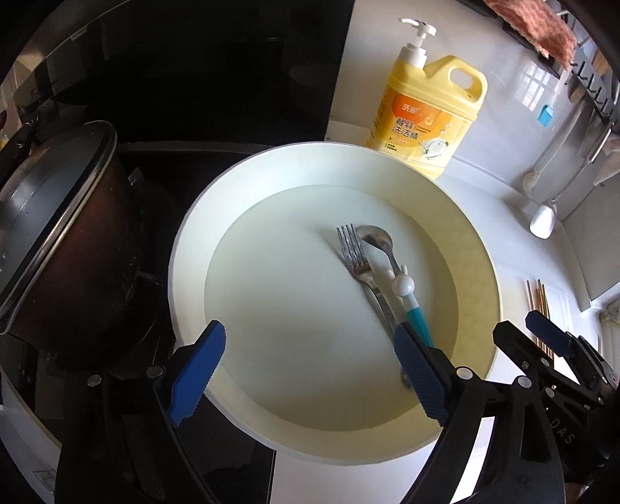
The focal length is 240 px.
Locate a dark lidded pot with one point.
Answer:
[58, 233]

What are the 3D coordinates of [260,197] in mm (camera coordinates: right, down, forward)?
(-53, -66, 247)

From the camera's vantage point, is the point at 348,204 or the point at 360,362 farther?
the point at 348,204

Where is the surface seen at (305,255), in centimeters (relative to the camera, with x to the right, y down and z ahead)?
(-0.4, -0.4, 22.7)

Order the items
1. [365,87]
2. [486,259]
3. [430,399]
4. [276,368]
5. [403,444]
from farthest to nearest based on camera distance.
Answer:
1. [365,87]
2. [486,259]
3. [276,368]
4. [403,444]
5. [430,399]

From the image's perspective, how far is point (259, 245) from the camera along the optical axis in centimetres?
22.4

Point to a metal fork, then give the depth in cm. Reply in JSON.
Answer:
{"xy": [355, 256], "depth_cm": 23.0}

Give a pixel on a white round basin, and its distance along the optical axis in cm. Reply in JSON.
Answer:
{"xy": [271, 167], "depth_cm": 22.9}

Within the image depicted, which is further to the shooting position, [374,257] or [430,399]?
[374,257]

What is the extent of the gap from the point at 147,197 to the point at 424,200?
31.2cm

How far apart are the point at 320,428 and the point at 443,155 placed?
0.379 m

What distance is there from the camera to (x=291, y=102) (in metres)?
0.264

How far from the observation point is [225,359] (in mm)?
169

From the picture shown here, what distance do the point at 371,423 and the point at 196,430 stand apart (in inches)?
6.00

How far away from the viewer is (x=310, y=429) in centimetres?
14.8

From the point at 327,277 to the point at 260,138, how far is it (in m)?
0.238

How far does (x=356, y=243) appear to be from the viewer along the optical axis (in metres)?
0.238

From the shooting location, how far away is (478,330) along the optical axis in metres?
0.179

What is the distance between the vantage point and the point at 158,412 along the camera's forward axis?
0.160ft

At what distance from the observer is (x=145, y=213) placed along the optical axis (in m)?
0.183
